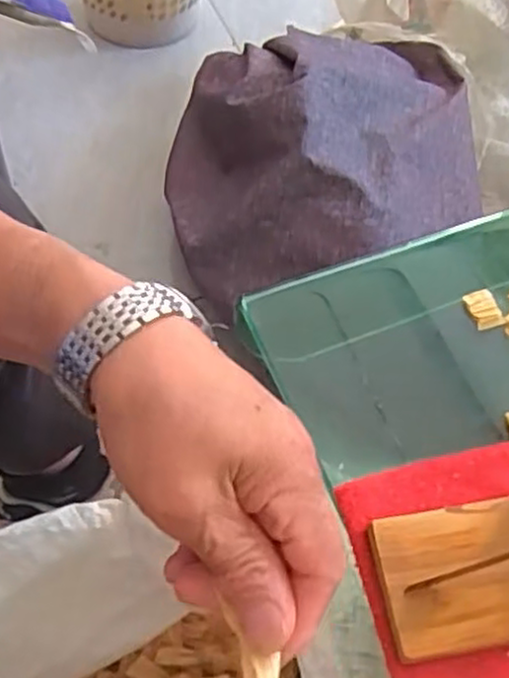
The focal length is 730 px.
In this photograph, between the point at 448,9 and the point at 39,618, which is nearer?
the point at 39,618

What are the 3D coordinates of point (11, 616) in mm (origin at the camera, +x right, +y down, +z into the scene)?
(-169, 192, 544)

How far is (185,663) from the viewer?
1.978 ft

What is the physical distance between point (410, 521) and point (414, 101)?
0.623m

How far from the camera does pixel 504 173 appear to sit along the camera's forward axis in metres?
0.882

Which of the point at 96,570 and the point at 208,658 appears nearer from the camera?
the point at 96,570

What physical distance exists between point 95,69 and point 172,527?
3.346 ft

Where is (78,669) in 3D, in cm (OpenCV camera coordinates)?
(-13.0, 24.3, 57.9)

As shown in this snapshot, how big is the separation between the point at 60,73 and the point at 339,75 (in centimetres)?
52.6

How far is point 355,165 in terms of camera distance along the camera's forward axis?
779mm

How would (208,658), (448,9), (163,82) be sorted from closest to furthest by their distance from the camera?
(208,658) → (448,9) → (163,82)

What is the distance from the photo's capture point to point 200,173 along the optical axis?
868 millimetres

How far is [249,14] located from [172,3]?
203 millimetres

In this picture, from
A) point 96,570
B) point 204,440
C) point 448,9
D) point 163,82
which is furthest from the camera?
point 163,82

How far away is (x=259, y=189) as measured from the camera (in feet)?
2.563

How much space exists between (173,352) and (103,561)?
30.9cm

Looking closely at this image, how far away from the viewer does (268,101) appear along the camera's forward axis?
2.576 feet

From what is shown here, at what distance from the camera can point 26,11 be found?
691mm

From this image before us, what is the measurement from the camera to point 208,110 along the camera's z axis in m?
0.873

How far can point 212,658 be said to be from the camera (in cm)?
60.6

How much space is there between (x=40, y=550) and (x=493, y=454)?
0.313 metres

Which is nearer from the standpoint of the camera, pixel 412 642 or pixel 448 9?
pixel 412 642

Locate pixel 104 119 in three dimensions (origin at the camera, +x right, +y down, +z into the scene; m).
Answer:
(-0.235, -0.344, 1.122)
